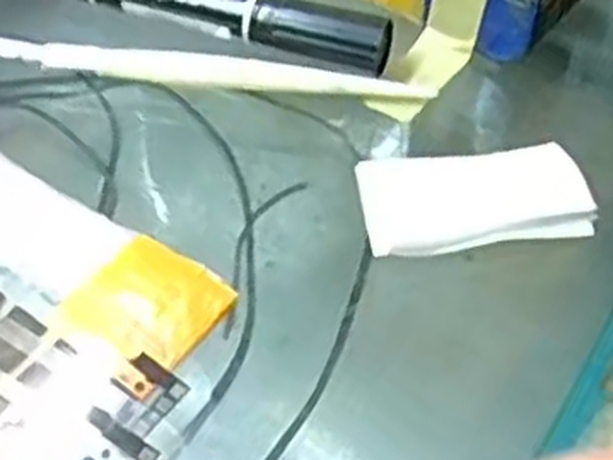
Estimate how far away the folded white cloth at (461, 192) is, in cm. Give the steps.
Opposite edges: (361, 211), (590, 190)
Real span ≈ 7.1 cm
Span in the image = √((590 − 361)² + (211 − 190)²) = 230 px
Focal length ≈ 1030 px
Distance from the camera = focal length × real span / span in the image = 1030 × 7.1 / 230 = 31.8 cm
